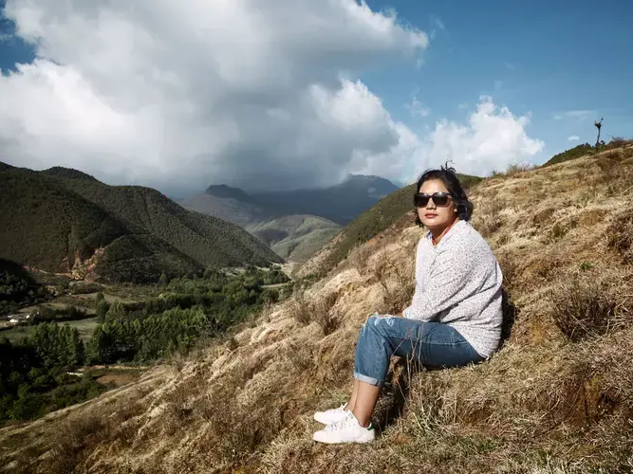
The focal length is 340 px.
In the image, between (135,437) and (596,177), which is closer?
(135,437)

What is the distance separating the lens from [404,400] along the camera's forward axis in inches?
126

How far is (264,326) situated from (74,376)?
79799mm

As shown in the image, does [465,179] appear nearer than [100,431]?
No

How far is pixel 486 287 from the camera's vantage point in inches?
113

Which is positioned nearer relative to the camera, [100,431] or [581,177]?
[100,431]

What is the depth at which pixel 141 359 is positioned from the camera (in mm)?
75242

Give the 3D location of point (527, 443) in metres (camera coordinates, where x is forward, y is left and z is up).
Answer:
(2.30, -1.45, -1.42)

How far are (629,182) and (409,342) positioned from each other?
23.0 ft

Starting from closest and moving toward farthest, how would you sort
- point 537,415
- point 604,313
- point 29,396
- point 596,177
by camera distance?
point 537,415 < point 604,313 < point 596,177 < point 29,396

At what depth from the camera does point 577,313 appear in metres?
2.97

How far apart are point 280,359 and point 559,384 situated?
457 centimetres

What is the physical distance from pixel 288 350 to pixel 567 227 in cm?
527

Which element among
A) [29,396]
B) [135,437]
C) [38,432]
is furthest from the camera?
[29,396]

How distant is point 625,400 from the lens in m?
2.17

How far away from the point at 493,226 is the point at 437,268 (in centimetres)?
586

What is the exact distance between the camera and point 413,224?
14019 millimetres

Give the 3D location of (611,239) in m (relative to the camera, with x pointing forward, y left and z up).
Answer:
(4.24, -3.76, -0.03)

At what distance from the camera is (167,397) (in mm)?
7608

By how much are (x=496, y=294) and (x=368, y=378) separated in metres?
1.33

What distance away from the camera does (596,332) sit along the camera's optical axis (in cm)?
285

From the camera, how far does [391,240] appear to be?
12425mm

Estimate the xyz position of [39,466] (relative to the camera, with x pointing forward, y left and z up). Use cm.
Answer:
(870, 707, -588)
